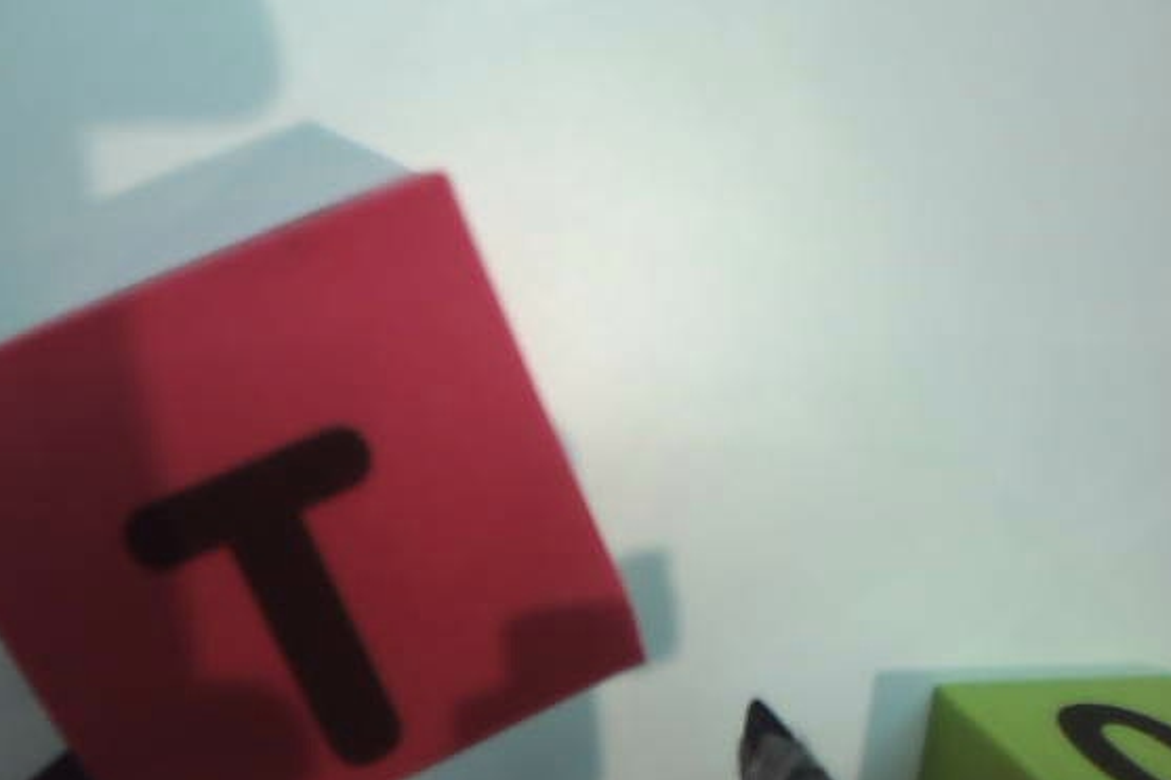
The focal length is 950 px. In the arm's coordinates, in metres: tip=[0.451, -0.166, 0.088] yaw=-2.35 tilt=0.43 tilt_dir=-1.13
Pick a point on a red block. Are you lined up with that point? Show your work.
Red block: pixel (249, 665)
Where the gripper would land: (446, 736)
Gap right in the image ≈ -0.018 m
Gap up in the image ≈ 0.012 m
Image right, in the arm's axes = (cos(yaw), sin(yaw)) = (cos(-2.35), sin(-2.35)) = (-0.703, -0.711)
Image up, in the arm's axes = (-sin(yaw), cos(yaw)) = (0.711, -0.703)
Move = gap right · image right + gap up · image up = -0.018 · (-0.703, -0.711) + 0.012 · (0.711, -0.703) = (0.021, 0.004) m
Goal = tip + move = (0.451, -0.166) + (0.021, 0.004) = (0.472, -0.162) m
Length of the move = √(0.021² + 0.004²) = 0.021 m
Lined up (within 0.02 m)? 0.021 ≥ 0.02, so no
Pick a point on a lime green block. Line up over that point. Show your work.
Lime green block: pixel (1037, 766)
Where the gripper would land: (446, 736)
Gap right in the image ≈ 0.086 m
Gap up in the image ≈ -0.023 m
Image right, in the arm's axes = (cos(yaw), sin(yaw)) = (cos(-2.35), sin(-2.35)) = (-0.703, -0.711)
Image up, in the arm's axes = (-sin(yaw), cos(yaw)) = (0.711, -0.703)
Move = gap right · image right + gap up · image up = 0.086 · (-0.703, -0.711) + (-0.023) · (0.711, -0.703) = (-0.077, -0.045) m
Goal = tip + move = (0.451, -0.166) + (-0.077, -0.045) = (0.374, -0.211) m
Length of the move = √((-0.077)² + (-0.045)²) = 0.089 m
Lined up before the move (within 0.02 m)? 0.089 ≥ 0.02, so no
